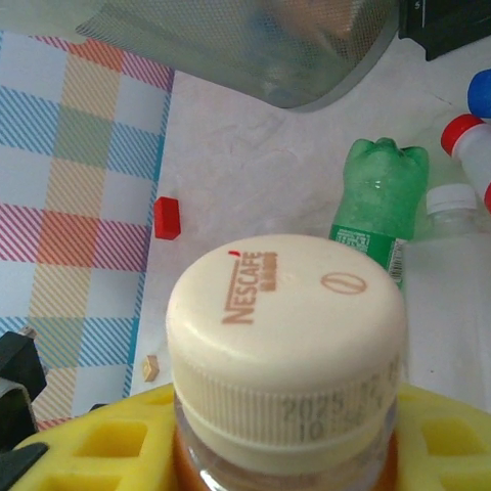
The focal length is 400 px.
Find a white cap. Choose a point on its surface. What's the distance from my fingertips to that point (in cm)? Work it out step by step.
Where the fingertips would meet: at (280, 398), depth ~ 9.3 cm
White cap: at (284, 324), depth ~ 5.6 cm
Forward = object depth - fingertip depth = 5.6 - 9.3 = -3.7 cm
Right of the fingertips ~ 0.0 cm
Down from the fingertips ~ -2.4 cm
Total distance = sqrt(forward**2 + right**2 + down**2) = sqrt((-3.7)**2 + 0.0**2 + (-2.4)**2) = 4.4 cm
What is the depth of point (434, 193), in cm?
26.1
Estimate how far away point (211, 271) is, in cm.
6.8
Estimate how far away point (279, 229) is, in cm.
43.9
